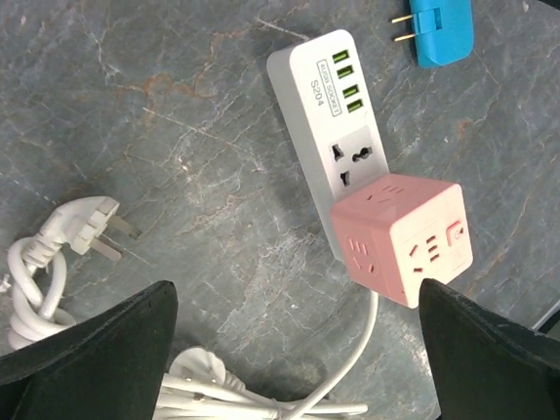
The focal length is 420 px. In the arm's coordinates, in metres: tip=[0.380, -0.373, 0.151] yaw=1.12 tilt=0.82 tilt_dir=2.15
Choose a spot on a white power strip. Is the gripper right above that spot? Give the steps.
White power strip: pixel (316, 73)
Where the gripper would land: (193, 226)
Offset right in the picture ≈ 0.071 m
Offset up in the picture ≈ 0.091 m
Picture right, in the arm's axes = (cos(yaw), sin(yaw)) = (cos(1.12), sin(1.12)) = (0.436, 0.900)
Picture up, in the arm's axes = (-sin(yaw), cos(yaw)) = (-0.900, 0.436)
Move = offset right × picture right + offset up × picture up = 0.071 × (0.436, 0.900) + 0.091 × (-0.900, 0.436) = (-0.051, 0.104) m
Goal = tip + move = (0.380, -0.373) + (-0.051, 0.104) = (0.329, -0.269) m
Distance to move = √((-0.051)² + 0.104²) = 0.116 m
Lined up (within 0.02 m)? 0.116 ≥ 0.02, so no
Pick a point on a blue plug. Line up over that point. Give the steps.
Blue plug: pixel (436, 44)
Where the gripper would land: (193, 226)
Offset right in the picture ≈ 0.178 m
Offset up in the picture ≈ 0.121 m
Picture right, in the arm's axes = (cos(yaw), sin(yaw)) = (cos(1.12), sin(1.12)) = (0.436, 0.900)
Picture up, in the arm's axes = (-sin(yaw), cos(yaw)) = (-0.900, 0.436)
Move = offset right × picture right + offset up × picture up = 0.178 × (0.436, 0.900) + 0.121 × (-0.900, 0.436) = (-0.031, 0.213) m
Goal = tip + move = (0.380, -0.373) + (-0.031, 0.213) = (0.349, -0.160) m
Distance to move = √((-0.031)² + 0.213²) = 0.215 m
Already lined up (within 0.02 m)? 0.215 ≥ 0.02, so no
